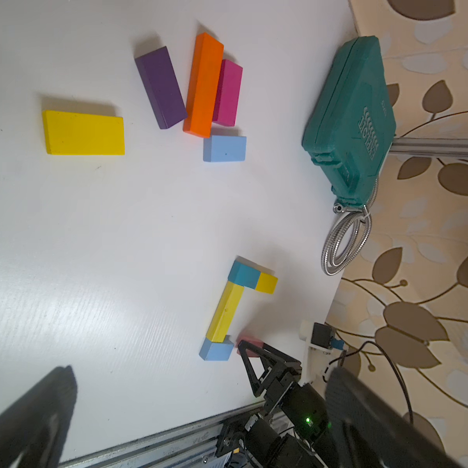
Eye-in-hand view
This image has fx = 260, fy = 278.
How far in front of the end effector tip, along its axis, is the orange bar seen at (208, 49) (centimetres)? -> 25.0 centimeters
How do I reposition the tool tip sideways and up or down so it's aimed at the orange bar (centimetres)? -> 0.7 centimeters right / 12.3 centimeters up
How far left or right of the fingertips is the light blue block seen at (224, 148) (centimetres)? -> 2.7 centimeters right
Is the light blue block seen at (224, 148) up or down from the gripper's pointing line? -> up
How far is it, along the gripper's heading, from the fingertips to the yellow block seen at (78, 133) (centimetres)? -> 15.4 centimeters
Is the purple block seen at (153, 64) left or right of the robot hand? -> left
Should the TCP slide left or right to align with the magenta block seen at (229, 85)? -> right
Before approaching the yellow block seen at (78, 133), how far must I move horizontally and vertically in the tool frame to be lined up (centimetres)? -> 9.7 centimeters left / 6.0 centimeters up
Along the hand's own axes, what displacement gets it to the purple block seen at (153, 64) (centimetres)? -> 4.2 centimeters left / 10.9 centimeters up / 20.9 centimeters forward
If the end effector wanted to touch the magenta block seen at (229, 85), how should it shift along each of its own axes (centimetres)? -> 3.1 centimeters right / 9.4 centimeters up / 26.5 centimeters forward
